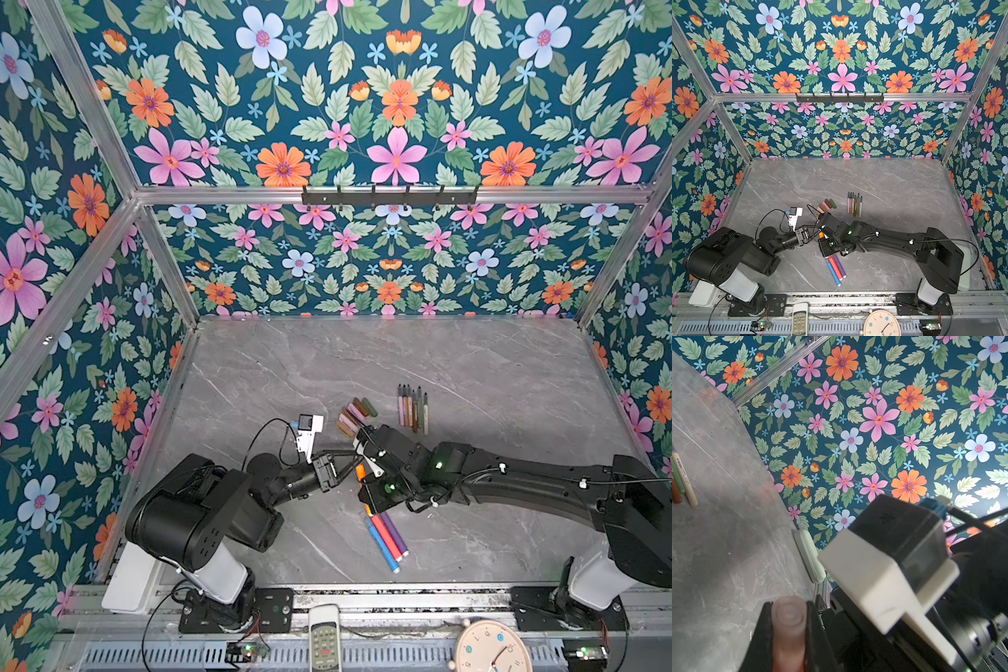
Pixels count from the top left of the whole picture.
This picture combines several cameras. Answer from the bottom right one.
From the viewpoint of this shot, is the pale translucent cap @ x=788, y=641 under 2.8 cm away? True or false?
False
How far is the pale translucent cap @ x=788, y=641 located from the surface at x=735, y=447 in centimetres? Number only.
54
For this image, is the camera closer to the surface at x=873, y=415 or not, when compared with the surface at x=846, y=650? True or false?
False
Is it the surface at x=735, y=447 or the surface at x=756, y=612 that's closer to the camera?
surface at x=756, y=612
Depth reading at the surface at x=724, y=437 in centimetres? Number only.
44
Please determine how far apart the surface at x=980, y=618 and the surface at x=852, y=427 are. I need it in centimetres. Number only.
70
the camera and the surface at x=980, y=618 less than 8.5 cm apart? True or false?
False
